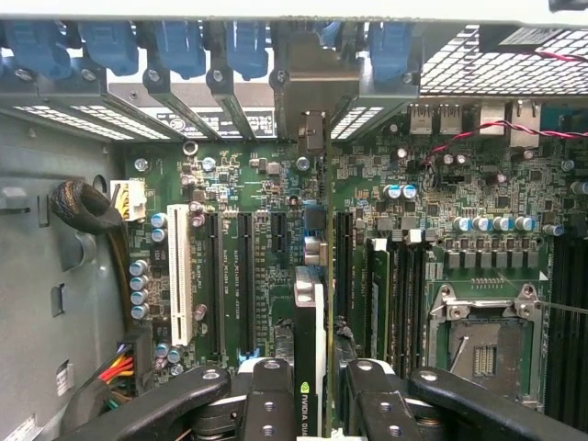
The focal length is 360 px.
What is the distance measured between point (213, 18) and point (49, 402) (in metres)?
0.178

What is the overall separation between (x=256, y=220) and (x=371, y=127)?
3.59 inches

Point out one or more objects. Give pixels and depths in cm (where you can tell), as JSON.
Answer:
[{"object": "dull metal bracket", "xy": [313, 129]}, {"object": "motherboard", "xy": [248, 184], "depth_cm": 22.6}, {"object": "gpu", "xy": [310, 367], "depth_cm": 12.9}]

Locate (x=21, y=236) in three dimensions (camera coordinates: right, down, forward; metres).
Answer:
(-0.111, 0.005, 0.146)

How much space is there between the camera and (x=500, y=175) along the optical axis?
0.717 ft

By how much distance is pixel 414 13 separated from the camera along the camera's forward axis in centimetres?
7.5

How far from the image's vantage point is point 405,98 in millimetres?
120

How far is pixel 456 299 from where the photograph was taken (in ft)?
0.770

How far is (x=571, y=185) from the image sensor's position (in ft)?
0.760

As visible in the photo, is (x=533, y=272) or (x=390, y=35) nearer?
(x=390, y=35)

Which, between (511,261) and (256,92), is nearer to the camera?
(256,92)

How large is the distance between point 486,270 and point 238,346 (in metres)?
0.169

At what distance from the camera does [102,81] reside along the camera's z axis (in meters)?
0.114

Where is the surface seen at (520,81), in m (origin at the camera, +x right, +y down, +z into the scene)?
(0.106, -0.067, 0.167)

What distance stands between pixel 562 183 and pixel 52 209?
29.2 centimetres

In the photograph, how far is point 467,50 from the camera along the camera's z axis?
5.13 inches

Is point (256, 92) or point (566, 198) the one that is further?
point (566, 198)

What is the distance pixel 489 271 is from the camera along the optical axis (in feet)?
0.771
